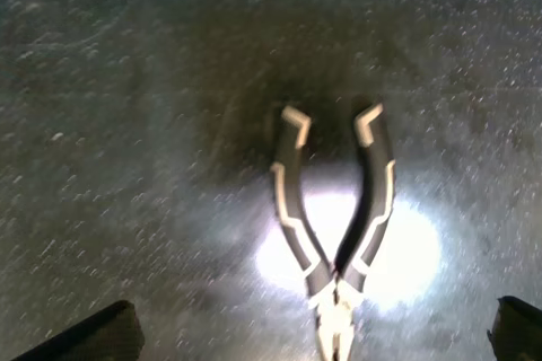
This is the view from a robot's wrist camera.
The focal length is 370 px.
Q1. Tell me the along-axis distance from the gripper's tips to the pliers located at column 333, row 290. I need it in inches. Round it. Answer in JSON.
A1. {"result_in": 3}

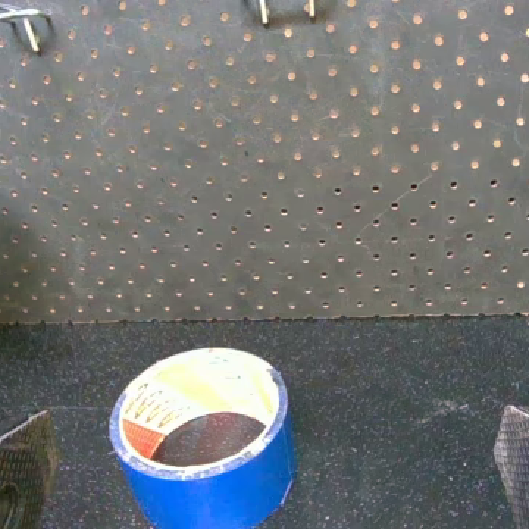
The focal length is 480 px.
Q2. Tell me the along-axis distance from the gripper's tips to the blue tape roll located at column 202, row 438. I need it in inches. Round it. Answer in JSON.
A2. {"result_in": 5}

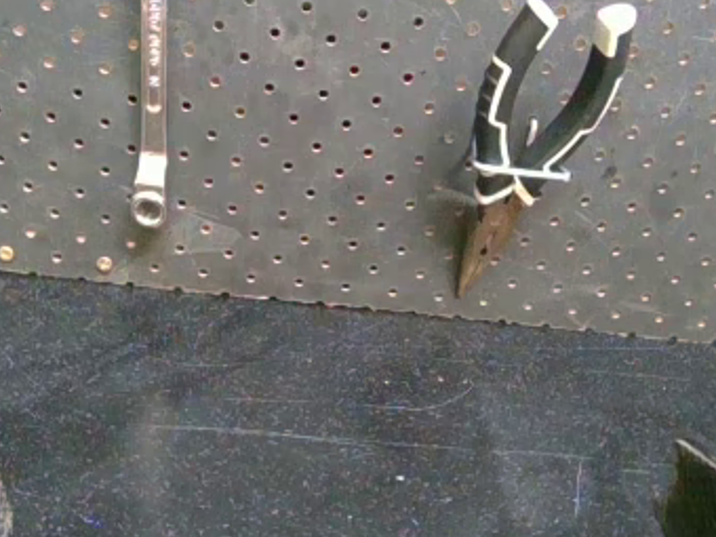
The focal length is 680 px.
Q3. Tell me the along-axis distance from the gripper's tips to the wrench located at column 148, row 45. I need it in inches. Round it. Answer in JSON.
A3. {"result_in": 9}

